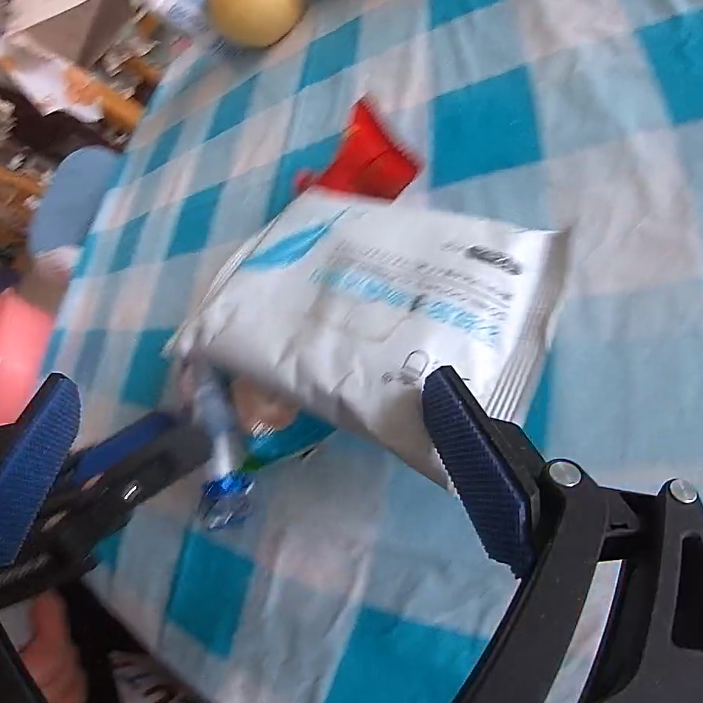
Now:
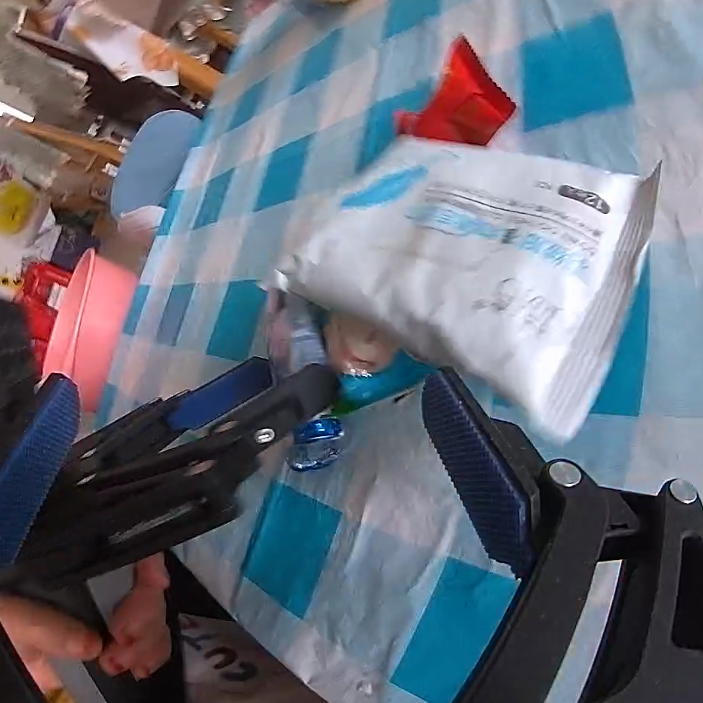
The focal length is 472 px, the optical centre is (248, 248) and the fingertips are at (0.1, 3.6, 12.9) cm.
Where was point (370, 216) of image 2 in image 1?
[274, 278]
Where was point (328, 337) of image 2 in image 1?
[234, 394]
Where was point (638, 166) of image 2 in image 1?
[549, 223]
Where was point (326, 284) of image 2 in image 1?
[229, 349]
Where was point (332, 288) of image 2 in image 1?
[235, 354]
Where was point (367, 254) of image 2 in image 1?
[272, 320]
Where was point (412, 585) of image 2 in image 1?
[329, 630]
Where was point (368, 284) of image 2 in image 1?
[273, 352]
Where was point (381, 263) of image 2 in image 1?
[286, 330]
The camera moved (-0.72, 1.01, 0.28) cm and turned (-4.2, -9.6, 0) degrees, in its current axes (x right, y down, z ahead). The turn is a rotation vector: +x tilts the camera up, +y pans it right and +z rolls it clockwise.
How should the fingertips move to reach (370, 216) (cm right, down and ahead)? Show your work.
Match in image 1: (274, 278)
Lens distortion: small
Without the rotation = (274, 278) rotated by (4.2, 9.6, 0) degrees = (355, 244)
Shift in y = 244 - 216 = 28 px
Pixels from centre = 244 - 248 = -4 px
Depth = (focal length × move down - pixels from centre × move ahead) / shift = (472 × 1.01 - (-4) × 0.28) / 28 = (476.72 - (-1.12)) / 28 = 477.84 / 28 = 17.1 cm
Right of the camera = (x - centre x) × depth / focal length = (370 - 248) × 17.1 / 472 = 4.4 cm
Down from the camera = (y - centre y) × depth / focal length = (216 - 248) × 17.1 / 472 = -1.2 cm
From the fingertips = (right, down, depth) - fingertips = (4.4, -1.2, 17.1) - (0.1, 3.6, 12.9) = (4.3, -4.8, 4.2) cm
Between the fingers? no
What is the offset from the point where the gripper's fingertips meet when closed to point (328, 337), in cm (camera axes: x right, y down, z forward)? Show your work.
Match in image 1: (234, 394)
Lens distortion: too large to triangulate
Depth by eye ≈ 18.1 cm
Right of the camera = (x - centre x) × depth / focal length = (328 - 248) × 18.1 / 472 = 3.1 cm
Down from the camera = (y - centre y) × depth / focal length = (337 - 248) × 18.1 / 472 = 3.4 cm
From the fingertips = (right, down, depth) - fingertips = (3.1, 3.4, 18.1) - (0.1, 3.6, 12.9) = (3.0, -0.2, 5.2) cm
Between the fingers? no
